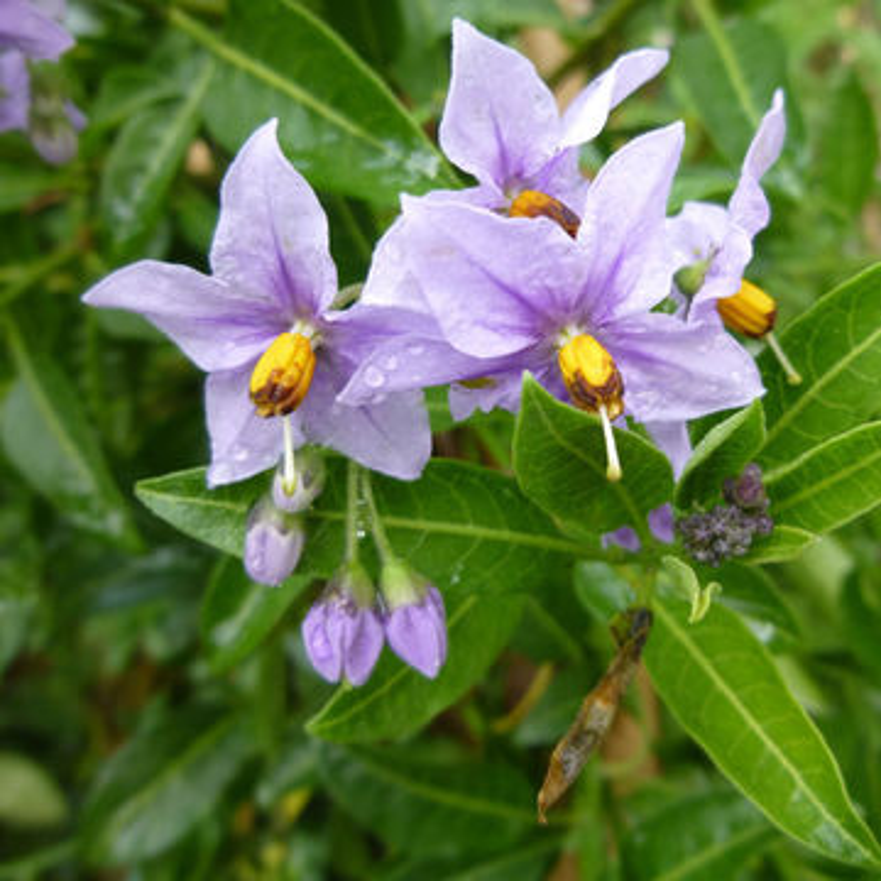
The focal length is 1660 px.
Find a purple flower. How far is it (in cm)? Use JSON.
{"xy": [568, 302], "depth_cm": 13.1}
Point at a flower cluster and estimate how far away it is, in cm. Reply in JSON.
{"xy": [456, 316], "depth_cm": 12.6}
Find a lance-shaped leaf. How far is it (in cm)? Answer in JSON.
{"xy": [414, 520], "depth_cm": 14.6}
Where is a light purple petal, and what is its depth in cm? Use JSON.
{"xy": [192, 312], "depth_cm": 13.7}
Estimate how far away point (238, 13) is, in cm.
17.5
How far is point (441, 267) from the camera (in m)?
0.125
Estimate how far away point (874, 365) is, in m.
0.144
